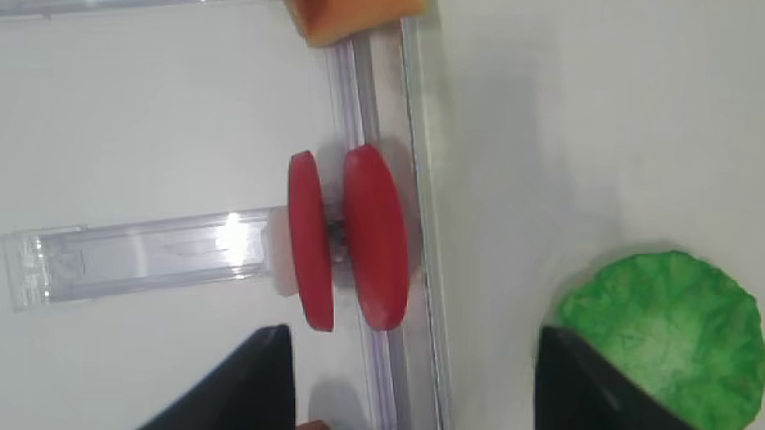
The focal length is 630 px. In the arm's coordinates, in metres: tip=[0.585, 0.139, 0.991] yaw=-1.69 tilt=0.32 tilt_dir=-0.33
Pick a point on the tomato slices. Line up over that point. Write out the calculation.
Tomato slices: at (353, 240)
Spot straight below the gripper: (390, 258)
Offset right in the image: about -0.015 m
Offset up in the image: about 0.002 m
Image right, in the arm's axes = (cos(yaw), sin(yaw)) = (cos(-1.69), sin(-1.69)) = (-0.119, -0.993)
Image up, in the arm's axes = (-sin(yaw), cos(yaw)) = (0.993, -0.119)
Move = offset right * image right + offset up * image up = -0.015 * (-0.119, -0.993) + 0.002 * (0.993, -0.119) = (0.004, 0.015) m
New position = tip + move = (0.585, 0.139) + (0.004, 0.015) = (0.589, 0.154) m
Distance to move = sqrt(0.004^2 + 0.015^2) = 0.016 m
Lined up to begin with (within 0.02 m)? 0.016 < 0.02, so yes
